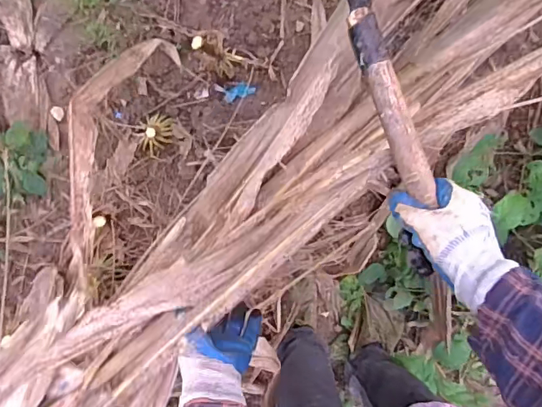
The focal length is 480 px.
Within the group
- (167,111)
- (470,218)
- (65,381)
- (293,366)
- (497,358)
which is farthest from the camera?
(167,111)

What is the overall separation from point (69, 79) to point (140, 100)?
6.33 inches

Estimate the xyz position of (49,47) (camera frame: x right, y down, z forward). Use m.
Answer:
(-0.455, -0.320, 0.974)

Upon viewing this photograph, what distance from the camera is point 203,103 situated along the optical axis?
3.140ft

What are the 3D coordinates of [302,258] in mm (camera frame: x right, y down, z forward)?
(61, 106, 920)

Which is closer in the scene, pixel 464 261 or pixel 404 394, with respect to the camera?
pixel 464 261

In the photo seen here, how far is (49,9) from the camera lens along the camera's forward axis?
3.158 feet

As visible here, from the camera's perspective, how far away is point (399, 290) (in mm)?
1040

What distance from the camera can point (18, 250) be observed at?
0.99m

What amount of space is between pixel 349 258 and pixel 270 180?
43.4 centimetres

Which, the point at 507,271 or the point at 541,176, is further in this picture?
the point at 541,176

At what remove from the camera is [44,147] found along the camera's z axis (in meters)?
0.98

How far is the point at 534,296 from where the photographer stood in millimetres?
381

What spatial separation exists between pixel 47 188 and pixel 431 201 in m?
0.82

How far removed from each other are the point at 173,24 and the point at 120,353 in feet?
2.05

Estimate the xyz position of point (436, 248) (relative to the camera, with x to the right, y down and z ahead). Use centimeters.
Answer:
(15.2, 4.1, 43.5)

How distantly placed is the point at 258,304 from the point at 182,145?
0.36 meters

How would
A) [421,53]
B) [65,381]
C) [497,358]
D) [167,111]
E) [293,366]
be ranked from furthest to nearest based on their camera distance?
[167,111] → [293,366] → [65,381] → [421,53] → [497,358]

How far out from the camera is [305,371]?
814 millimetres

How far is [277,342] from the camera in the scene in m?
0.95

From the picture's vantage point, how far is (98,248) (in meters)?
0.96

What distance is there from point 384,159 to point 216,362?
28.1 centimetres

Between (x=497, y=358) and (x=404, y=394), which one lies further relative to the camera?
(x=404, y=394)
